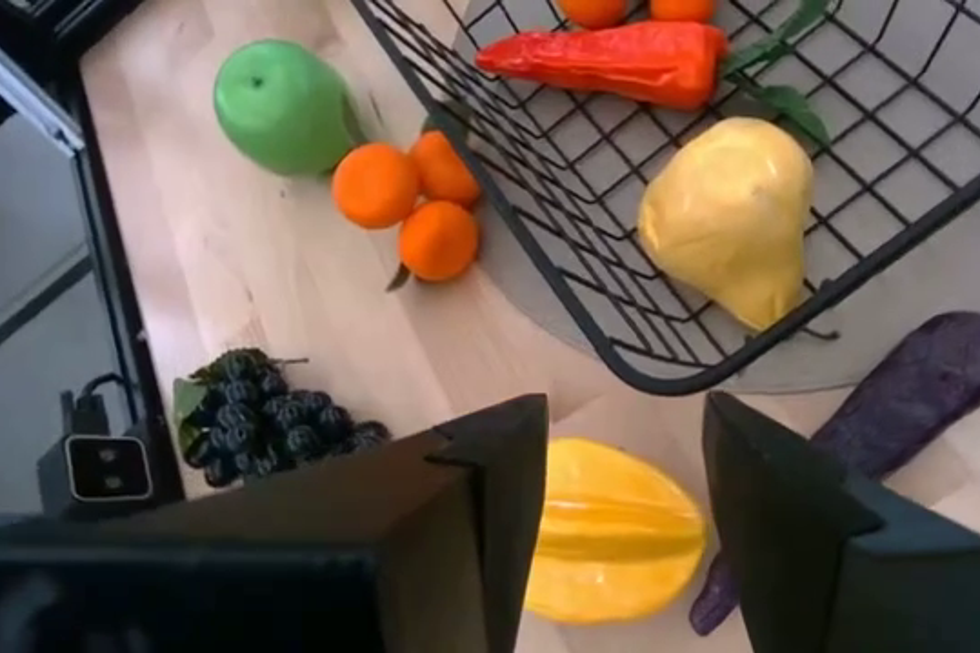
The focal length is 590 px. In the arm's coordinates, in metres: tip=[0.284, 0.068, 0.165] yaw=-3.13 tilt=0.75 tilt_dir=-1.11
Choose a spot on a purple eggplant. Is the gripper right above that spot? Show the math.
Purple eggplant: at (893, 410)
Going straight down, the gripper lands at: (726, 474)
Error right in the picture ≈ 0.064 m
Error up in the picture ≈ 0.019 m
Picture right, in the arm's axes = (cos(yaw), sin(yaw)) = (cos(-3.13), sin(-3.13)) = (-1.000, -0.012)
Picture up, in the arm's axes = (-sin(yaw), cos(yaw)) = (0.012, -1.000)
Move = error right * picture right + error up * picture up = 0.064 * (-1.000, -0.012) + 0.019 * (0.012, -1.000) = (-0.064, -0.020) m
Goal = tip + move = (0.284, 0.068) + (-0.064, -0.020) = (0.220, 0.048) m
Length of the move = sqrt((-0.064)^2 + (-0.020)^2) = 0.067 m
Lined up (within 0.02 m)? 0.067 >= 0.02, so no
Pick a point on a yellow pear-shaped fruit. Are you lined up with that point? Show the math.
Yellow pear-shaped fruit: at (728, 217)
Going straight down, the gripper lands at: (726, 474)
Error right in the picture ≈ 0.016 m
Error up in the picture ≈ 0.088 m
Picture right, in the arm's axes = (cos(yaw), sin(yaw)) = (cos(-3.13), sin(-3.13)) = (-1.000, -0.012)
Picture up, in the arm's axes = (-sin(yaw), cos(yaw)) = (0.012, -1.000)
Move = error right * picture right + error up * picture up = 0.016 * (-1.000, -0.012) + 0.088 * (0.012, -1.000) = (-0.015, -0.088) m
Goal = tip + move = (0.284, 0.068) + (-0.015, -0.088) = (0.269, -0.020) m
Length of the move = sqrt((-0.015)^2 + (-0.088)^2) = 0.089 m
Lined up (within 0.02 m)? 0.089 >= 0.02, so no
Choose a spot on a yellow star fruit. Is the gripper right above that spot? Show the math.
Yellow star fruit: at (600, 533)
Going straight down, the gripper lands at: (726, 474)
Error right in the picture ≈ -0.035 m
Error up in the picture ≈ -0.024 m
Picture right, in the arm's axes = (cos(yaw), sin(yaw)) = (cos(-3.13), sin(-3.13)) = (-1.000, -0.012)
Picture up, in the arm's axes = (-sin(yaw), cos(yaw)) = (0.012, -1.000)
Move = error right * picture right + error up * picture up = -0.035 * (-1.000, -0.012) + (-0.024) * (0.012, -1.000) = (0.035, 0.024) m
Goal = tip + move = (0.284, 0.068) + (0.035, 0.024) = (0.319, 0.092) m
Length of the move = sqrt(0.035^2 + 0.024^2) = 0.042 m
Lined up (within 0.02 m)? 0.042 >= 0.02, so no
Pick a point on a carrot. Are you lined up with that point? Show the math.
Carrot: at (608, 59)
Going straight down, the gripper lands at: (726, 474)
Error right in the picture ≈ -0.039 m
Error up in the picture ≈ 0.204 m
Picture right, in the arm's axes = (cos(yaw), sin(yaw)) = (cos(-3.13), sin(-3.13)) = (-1.000, -0.012)
Picture up, in the arm's axes = (-sin(yaw), cos(yaw)) = (0.012, -1.000)
Move = error right * picture right + error up * picture up = -0.039 * (-1.000, -0.012) + 0.204 * (0.012, -1.000) = (0.041, -0.204) m
Goal = tip + move = (0.284, 0.068) + (0.041, -0.204) = (0.325, -0.136) m
Length of the move = sqrt(0.041^2 + (-0.204)^2) = 0.208 m
Lined up (within 0.02 m)? 0.208 >= 0.02, so no
